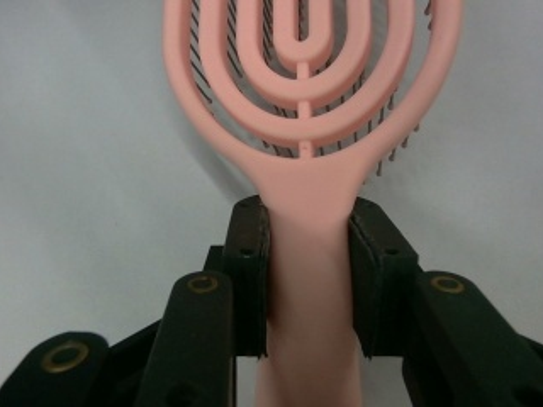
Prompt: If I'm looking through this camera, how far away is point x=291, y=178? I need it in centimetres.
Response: Approximately 8.2cm

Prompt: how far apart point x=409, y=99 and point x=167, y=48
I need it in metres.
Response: Approximately 0.056m

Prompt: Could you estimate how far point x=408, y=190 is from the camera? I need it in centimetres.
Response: Approximately 11.4cm

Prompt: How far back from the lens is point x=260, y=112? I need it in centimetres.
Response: Approximately 8.0cm

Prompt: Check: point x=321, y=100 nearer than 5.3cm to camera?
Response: No

